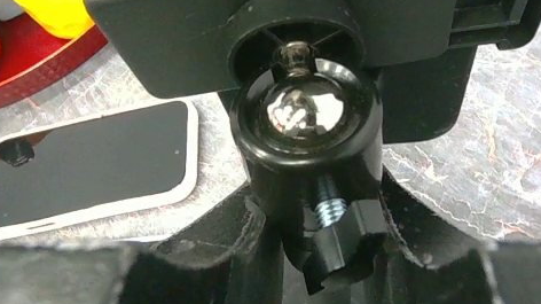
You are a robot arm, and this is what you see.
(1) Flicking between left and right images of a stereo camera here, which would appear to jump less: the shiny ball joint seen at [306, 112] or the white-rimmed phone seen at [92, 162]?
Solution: the white-rimmed phone
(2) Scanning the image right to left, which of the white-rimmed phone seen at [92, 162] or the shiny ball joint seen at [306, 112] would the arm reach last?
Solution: the white-rimmed phone
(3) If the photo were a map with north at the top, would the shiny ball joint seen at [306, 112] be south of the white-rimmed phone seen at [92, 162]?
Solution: no
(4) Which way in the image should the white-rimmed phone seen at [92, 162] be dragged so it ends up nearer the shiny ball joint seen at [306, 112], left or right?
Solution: right
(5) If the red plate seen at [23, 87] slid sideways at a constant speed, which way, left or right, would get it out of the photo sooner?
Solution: left
